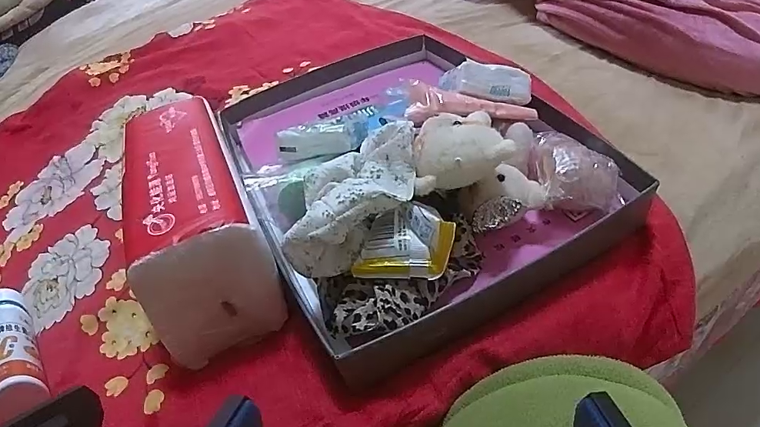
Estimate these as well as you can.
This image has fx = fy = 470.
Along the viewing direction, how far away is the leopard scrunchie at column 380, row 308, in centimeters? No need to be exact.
24 cm

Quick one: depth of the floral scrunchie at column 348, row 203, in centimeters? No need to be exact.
23 cm

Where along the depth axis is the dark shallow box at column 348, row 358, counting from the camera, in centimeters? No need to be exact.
22 cm

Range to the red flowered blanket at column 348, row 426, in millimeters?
224 mm

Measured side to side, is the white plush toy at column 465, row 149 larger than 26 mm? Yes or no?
yes

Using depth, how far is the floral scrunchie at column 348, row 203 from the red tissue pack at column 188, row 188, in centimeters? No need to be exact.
9 cm

